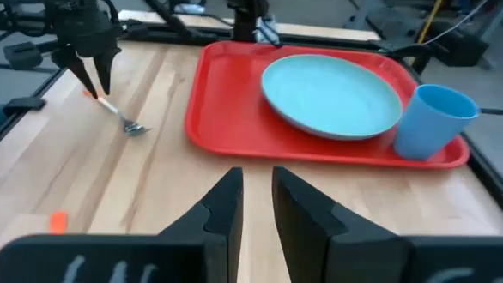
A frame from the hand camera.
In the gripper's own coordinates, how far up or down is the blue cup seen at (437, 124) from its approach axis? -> 2.5 in down
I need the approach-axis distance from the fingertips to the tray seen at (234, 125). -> 13.3 in
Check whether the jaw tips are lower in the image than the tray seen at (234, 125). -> Yep
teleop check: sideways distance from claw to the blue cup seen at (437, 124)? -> 10.4 in right
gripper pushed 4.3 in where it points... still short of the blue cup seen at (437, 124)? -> Yep
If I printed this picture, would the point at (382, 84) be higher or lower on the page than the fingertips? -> Higher
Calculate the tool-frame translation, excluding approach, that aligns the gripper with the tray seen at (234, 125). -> 0.1 in left and 3.9 in down
